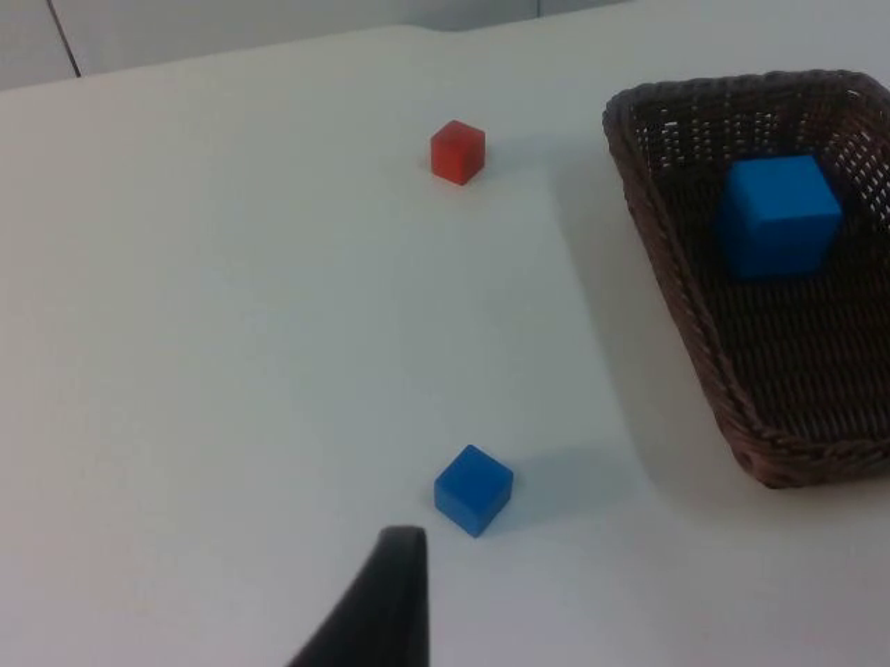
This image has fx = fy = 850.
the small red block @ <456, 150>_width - 4cm.
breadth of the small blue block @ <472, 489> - 3cm.
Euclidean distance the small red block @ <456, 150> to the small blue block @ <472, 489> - 26cm.
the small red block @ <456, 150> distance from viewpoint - 58cm.
